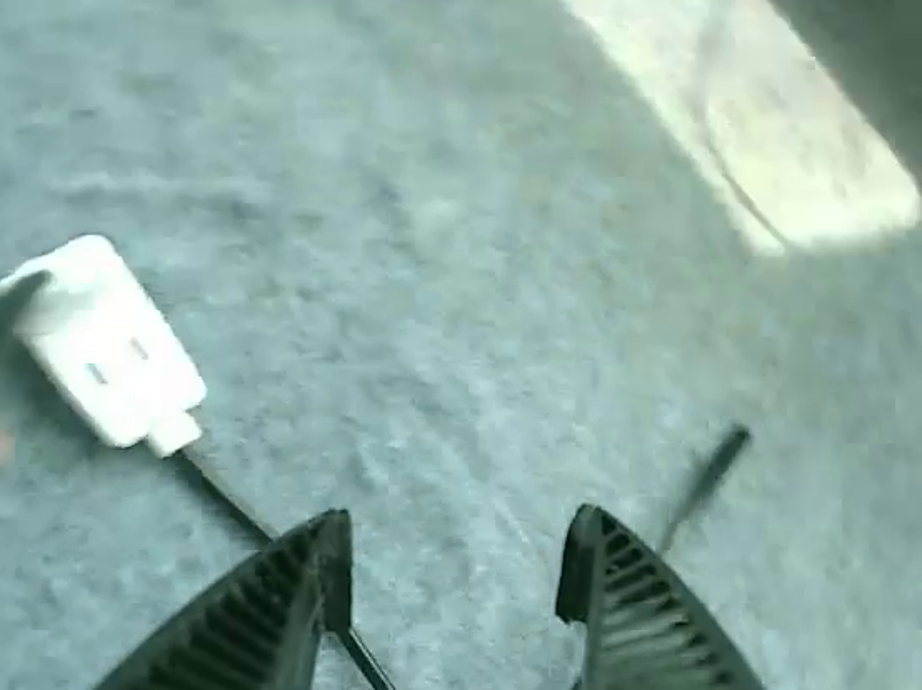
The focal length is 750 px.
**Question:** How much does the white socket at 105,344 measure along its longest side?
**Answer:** At full length, the white socket at 105,344 measures close to 5.9 cm.

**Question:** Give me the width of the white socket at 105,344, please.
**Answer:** Edge to edge, the white socket at 105,344 spans 3.1 cm.

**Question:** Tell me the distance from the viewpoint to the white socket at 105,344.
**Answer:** The white socket at 105,344 appears at a camera distance of 18.7 cm.

